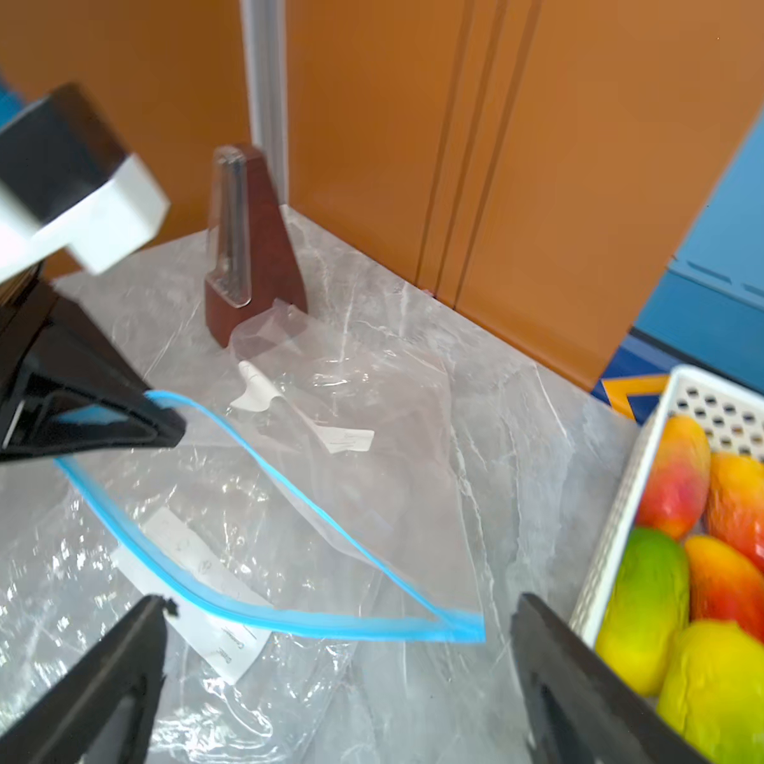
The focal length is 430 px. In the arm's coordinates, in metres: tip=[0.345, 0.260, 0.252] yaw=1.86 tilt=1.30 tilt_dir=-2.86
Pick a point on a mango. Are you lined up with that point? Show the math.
Mango: pixel (754, 518)
Where the gripper would land if it went straight down: below the image
Gap right in the image ≈ 0.336 m
Gap up in the image ≈ 0.146 m
Image right, in the arm's axes = (cos(yaw), sin(yaw)) = (cos(1.86), sin(1.86)) = (-0.285, 0.958)
Image up, in the arm's axes = (-sin(yaw), cos(yaw)) = (-0.958, -0.285)
Move = gap right * image right + gap up * image up = 0.336 * (-0.285, 0.958) + 0.146 * (-0.958, -0.285) = (-0.236, 0.280) m
New position = tip + move = (0.345, 0.260) + (-0.236, 0.280) = (0.109, 0.540) m
Length of the move = sqrt((-0.236)^2 + 0.280^2) = 0.366 m
Lined up (within 0.02 m)? 0.366 >= 0.02, so no
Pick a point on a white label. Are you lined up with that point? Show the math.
White label: pixel (228, 643)
Where the gripper would land if it went straight down: below the image
Gap right in the image ≈ -0.070 m
Gap up in the image ≈ 0.068 m
Image right, in the arm's axes = (cos(yaw), sin(yaw)) = (cos(1.86), sin(1.86)) = (-0.285, 0.958)
Image up, in the arm's axes = (-sin(yaw), cos(yaw)) = (-0.958, -0.285)
Move = gap right * image right + gap up * image up = -0.070 * (-0.285, 0.958) + 0.068 * (-0.958, -0.285) = (-0.045, -0.086) m
New position = tip + move = (0.345, 0.260) + (-0.045, -0.086) = (0.300, 0.174) m
Length of the move = sqrt((-0.045)^2 + (-0.086)^2) = 0.097 m
Lined up (within 0.02 m)? 0.097 >= 0.02, so no
